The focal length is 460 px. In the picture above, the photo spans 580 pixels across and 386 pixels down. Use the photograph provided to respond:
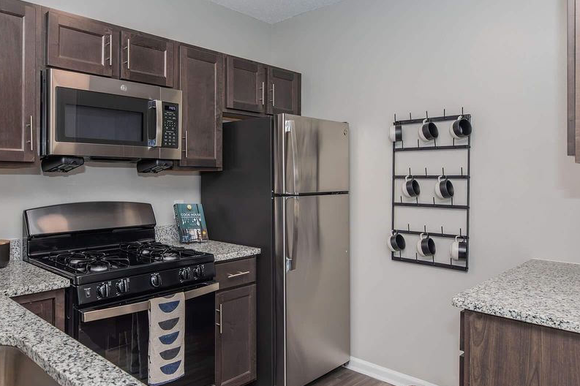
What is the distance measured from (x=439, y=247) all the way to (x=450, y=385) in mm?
830

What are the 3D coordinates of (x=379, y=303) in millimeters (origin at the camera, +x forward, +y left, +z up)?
(3171, -592, -743)

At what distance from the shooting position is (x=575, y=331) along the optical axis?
1547 mm

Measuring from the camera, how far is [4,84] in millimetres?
1957

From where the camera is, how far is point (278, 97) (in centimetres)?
338

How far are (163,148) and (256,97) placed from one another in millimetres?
896

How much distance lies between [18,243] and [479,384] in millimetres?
2255

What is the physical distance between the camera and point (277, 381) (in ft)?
9.08

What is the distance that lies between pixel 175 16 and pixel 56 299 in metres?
2.08

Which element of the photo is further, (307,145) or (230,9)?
(230,9)

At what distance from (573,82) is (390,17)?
1.55m

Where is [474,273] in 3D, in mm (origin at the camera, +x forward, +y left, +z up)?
(2827, -1061, -474)

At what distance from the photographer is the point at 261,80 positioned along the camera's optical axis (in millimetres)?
3227

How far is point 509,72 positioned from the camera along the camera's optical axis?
272 centimetres

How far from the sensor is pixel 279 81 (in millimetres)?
3385

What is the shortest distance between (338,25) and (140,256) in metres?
2.18

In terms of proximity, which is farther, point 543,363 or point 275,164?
point 275,164

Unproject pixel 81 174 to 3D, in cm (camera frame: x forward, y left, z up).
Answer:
(258, 124, 11)

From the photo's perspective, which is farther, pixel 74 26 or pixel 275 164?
pixel 275 164

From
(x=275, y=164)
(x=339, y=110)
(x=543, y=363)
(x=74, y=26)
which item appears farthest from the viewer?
(x=339, y=110)

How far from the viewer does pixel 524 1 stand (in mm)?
2667

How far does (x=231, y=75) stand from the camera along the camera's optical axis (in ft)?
9.85

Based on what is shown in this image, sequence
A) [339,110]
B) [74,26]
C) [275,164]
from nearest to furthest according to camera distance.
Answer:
[74,26] < [275,164] < [339,110]
